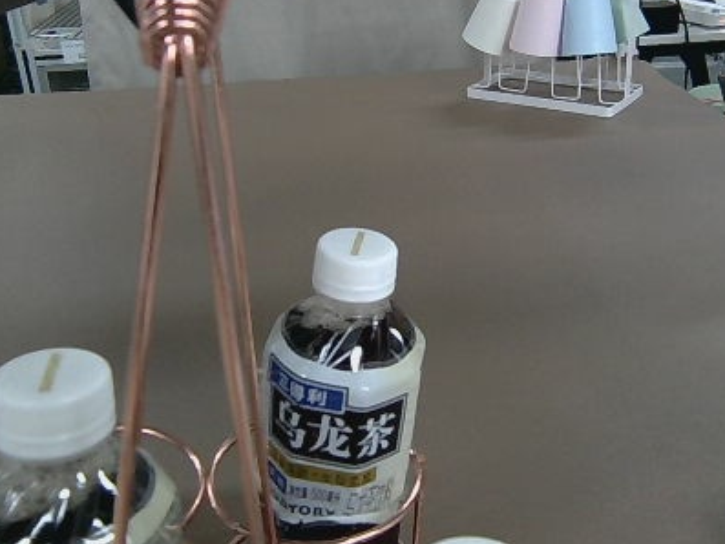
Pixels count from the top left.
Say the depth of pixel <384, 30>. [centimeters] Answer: Somewhere near 192.1 cm.
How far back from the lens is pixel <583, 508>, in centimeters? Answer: It's roughly 48.1 cm from the lens.
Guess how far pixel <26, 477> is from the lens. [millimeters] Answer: About 257 mm.
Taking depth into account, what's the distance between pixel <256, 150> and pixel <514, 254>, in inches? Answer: Straight line: 16.9 in.
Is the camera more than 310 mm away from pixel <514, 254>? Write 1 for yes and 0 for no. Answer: 1
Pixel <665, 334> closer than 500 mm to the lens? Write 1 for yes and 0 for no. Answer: 0
